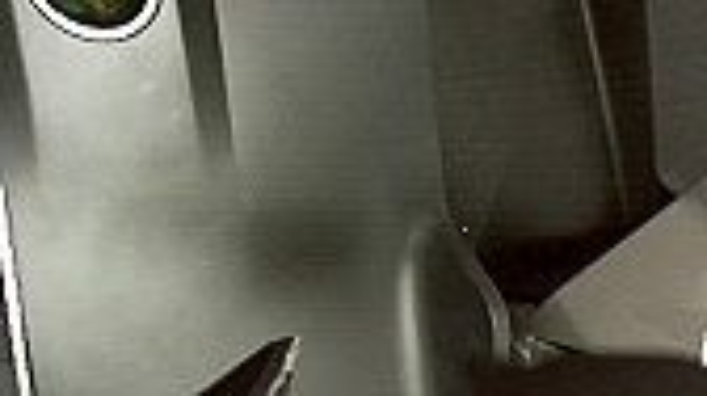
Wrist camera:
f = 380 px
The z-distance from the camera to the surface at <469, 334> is 20 cm.
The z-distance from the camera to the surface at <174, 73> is 18 cm.
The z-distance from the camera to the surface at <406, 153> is 22 cm.
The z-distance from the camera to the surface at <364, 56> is 22 cm.
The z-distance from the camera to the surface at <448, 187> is 27 cm.
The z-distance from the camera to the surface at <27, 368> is 17 cm.
